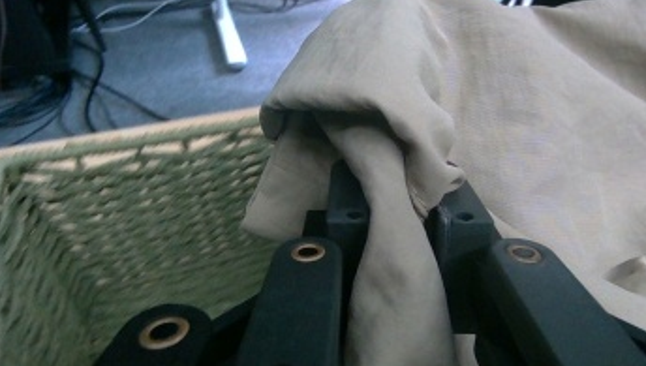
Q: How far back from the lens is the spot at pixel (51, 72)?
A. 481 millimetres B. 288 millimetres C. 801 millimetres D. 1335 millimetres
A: D.
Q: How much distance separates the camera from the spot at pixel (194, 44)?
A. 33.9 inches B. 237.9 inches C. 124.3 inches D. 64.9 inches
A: D.
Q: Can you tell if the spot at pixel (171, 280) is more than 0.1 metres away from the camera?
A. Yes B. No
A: A.
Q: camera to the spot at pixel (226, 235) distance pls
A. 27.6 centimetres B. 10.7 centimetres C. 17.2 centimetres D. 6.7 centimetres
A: A.
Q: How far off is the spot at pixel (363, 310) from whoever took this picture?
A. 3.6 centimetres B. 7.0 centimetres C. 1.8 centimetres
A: B.
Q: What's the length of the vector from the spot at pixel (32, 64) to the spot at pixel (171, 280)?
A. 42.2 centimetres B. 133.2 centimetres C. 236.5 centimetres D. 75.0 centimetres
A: B.
